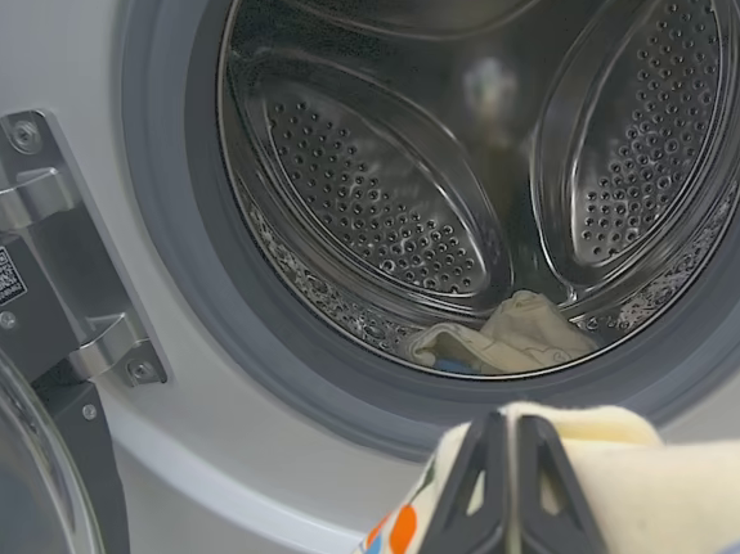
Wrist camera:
Prompt: Tell me: point (254, 522) or point (162, 207), which is nearer the camera?
Response: point (162, 207)

Prompt: From this vantage point, how far off is point (431, 397)? Give it in cm.
Response: 34.0 cm

Prompt: How far away from the viewer does point (332, 509) sit? Give it in cm.
Response: 36.8 cm

Prompt: What's the length of the vector from point (677, 342) to point (254, 522)? Give it in cm.
Response: 25.8 cm

Prompt: From where the camera stands, is point (196, 543) or point (677, 342) closer?
Response: point (677, 342)

Prompt: Camera distance of point (210, 463)? Give it in cm.
Response: 37.1 cm

Prompt: Judging from the image, how far is point (332, 509) from point (210, 463)? Give it in cm.
Response: 7.4 cm

